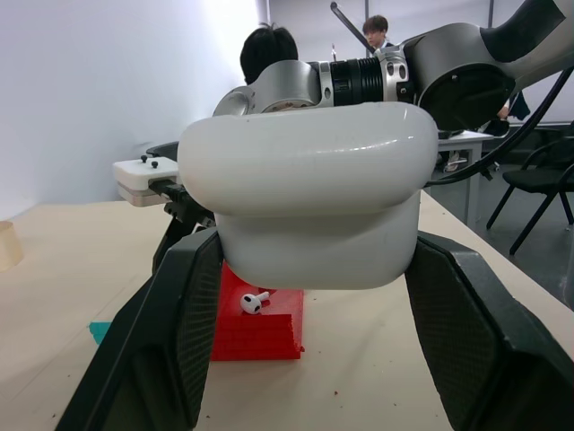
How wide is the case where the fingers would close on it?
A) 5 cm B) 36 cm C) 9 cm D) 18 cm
A
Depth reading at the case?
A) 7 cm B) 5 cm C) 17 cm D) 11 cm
A
